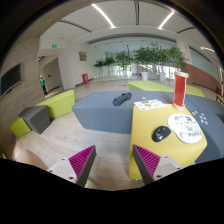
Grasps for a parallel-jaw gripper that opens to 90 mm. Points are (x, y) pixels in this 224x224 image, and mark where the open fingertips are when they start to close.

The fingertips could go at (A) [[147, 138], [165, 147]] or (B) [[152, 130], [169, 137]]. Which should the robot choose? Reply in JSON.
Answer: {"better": "B", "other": "slips"}

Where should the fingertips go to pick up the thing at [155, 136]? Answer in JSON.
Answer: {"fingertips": [[153, 129], [167, 139]]}

